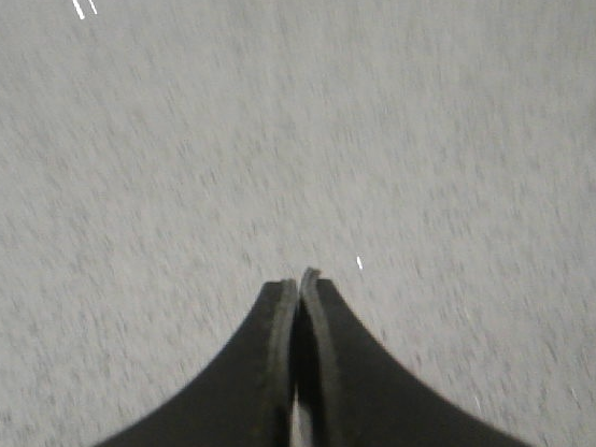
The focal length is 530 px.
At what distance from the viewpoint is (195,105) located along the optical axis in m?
0.38

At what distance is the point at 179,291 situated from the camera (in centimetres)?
29.6

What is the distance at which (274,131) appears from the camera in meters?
0.37

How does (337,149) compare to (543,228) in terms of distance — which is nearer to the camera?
(543,228)

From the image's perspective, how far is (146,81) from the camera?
396mm

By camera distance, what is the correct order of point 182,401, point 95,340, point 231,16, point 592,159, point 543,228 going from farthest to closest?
point 231,16, point 592,159, point 543,228, point 95,340, point 182,401

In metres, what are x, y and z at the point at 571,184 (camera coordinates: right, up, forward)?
(0.177, 0.026, 0.343)

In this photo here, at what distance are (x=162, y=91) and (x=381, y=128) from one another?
0.16 meters

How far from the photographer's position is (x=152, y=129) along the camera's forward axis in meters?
0.37

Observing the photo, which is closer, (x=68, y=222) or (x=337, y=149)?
(x=68, y=222)

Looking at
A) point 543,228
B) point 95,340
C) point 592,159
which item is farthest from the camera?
point 592,159

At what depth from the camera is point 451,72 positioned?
0.41 m

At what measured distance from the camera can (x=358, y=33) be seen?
1.420ft

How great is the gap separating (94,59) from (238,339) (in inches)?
14.99

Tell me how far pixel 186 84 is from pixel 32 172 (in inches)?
4.92

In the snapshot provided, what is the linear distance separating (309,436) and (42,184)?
0.30 m

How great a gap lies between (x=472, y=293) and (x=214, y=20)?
0.30 m

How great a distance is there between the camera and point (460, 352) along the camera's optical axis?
278mm

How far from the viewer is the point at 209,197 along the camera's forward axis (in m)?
0.33

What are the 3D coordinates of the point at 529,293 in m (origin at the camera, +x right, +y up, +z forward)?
(0.129, -0.039, 0.298)

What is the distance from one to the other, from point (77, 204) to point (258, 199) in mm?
112

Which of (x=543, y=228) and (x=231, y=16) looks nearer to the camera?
(x=543, y=228)

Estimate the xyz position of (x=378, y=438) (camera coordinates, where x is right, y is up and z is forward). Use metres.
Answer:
(0.009, -0.025, 0.064)
